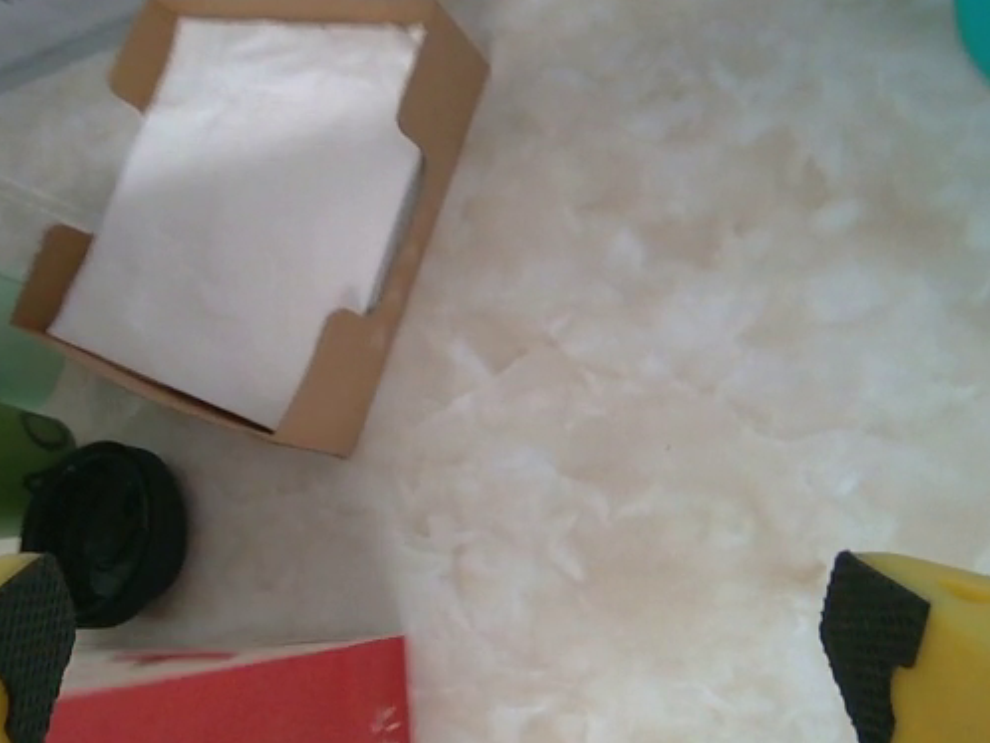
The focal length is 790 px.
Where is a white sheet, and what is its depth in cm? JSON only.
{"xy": [265, 188], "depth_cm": 39.4}
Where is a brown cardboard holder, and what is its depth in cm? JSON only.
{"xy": [327, 413], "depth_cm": 34.0}
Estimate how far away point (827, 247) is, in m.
0.293
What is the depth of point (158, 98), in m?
0.458
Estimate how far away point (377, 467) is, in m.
0.359
